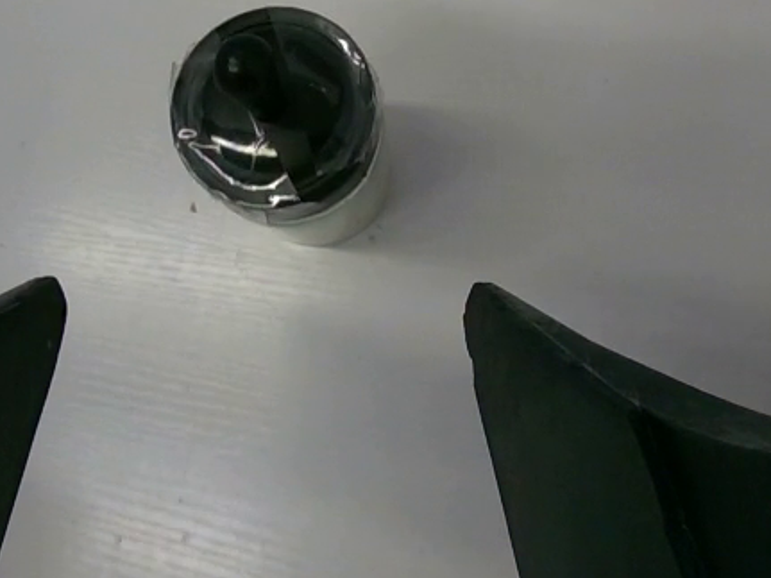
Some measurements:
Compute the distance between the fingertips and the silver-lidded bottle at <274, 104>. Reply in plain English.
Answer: The Euclidean distance from the gripper fingertips to the silver-lidded bottle at <274, 104> is 57 millimeters.
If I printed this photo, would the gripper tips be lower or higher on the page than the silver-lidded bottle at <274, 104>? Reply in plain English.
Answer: In the photo, the gripper tips appear lower than the silver-lidded bottle at <274, 104>.
